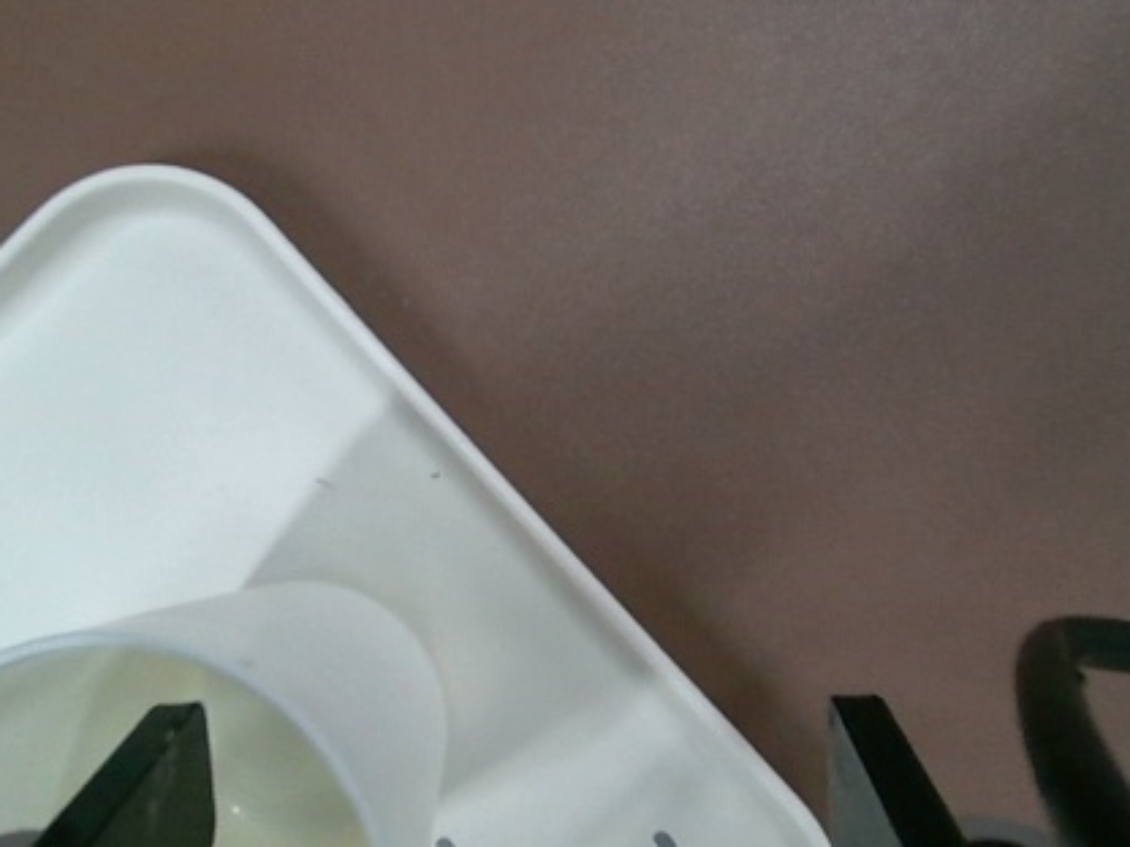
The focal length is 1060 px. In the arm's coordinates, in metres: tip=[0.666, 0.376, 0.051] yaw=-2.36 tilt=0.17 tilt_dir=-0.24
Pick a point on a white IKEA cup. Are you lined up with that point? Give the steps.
White IKEA cup: pixel (319, 688)
Where the gripper would land: (554, 635)
Gap right in the picture ~ -0.028 m
Gap up in the picture ~ 0.007 m (measured parallel to the ground, though from here the point appears below the landing spot)
Picture right, in the arm's axes = (cos(yaw), sin(yaw)) = (cos(-2.36), sin(-2.36)) = (-0.710, -0.704)
Picture up, in the arm's axes = (-sin(yaw), cos(yaw)) = (0.704, -0.710)
Move = gap right * picture right + gap up * picture up = -0.028 * (-0.710, -0.704) + 0.007 * (0.704, -0.710) = (0.025, 0.015) m
Goal = tip + move = (0.666, 0.376) + (0.025, 0.015) = (0.691, 0.391) m
Distance to move = sqrt(0.025**2 + 0.015**2) = 0.029 m
Lined up (within 0.02 m)? 0.029 >= 0.02, so no
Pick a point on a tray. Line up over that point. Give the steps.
Tray: pixel (142, 416)
Where the gripper would land: (554, 635)
Gap right in the picture ~ -0.086 m
Gap up in the picture ~ 0.046 m
Picture right, in the arm's axes = (cos(yaw), sin(yaw)) = (cos(-2.36), sin(-2.36)) = (-0.710, -0.704)
Picture up, in the arm's axes = (-sin(yaw), cos(yaw)) = (0.704, -0.710)
Move = gap right * picture right + gap up * picture up = -0.086 * (-0.710, -0.704) + 0.046 * (0.704, -0.710) = (0.093, 0.028) m
Goal = tip + move = (0.666, 0.376) + (0.093, 0.028) = (0.759, 0.404) m
Distance to move = sqrt(0.093**2 + 0.028**2) = 0.097 m
Lined up before the move (within 0.02 m)? 0.097 >= 0.02, so no
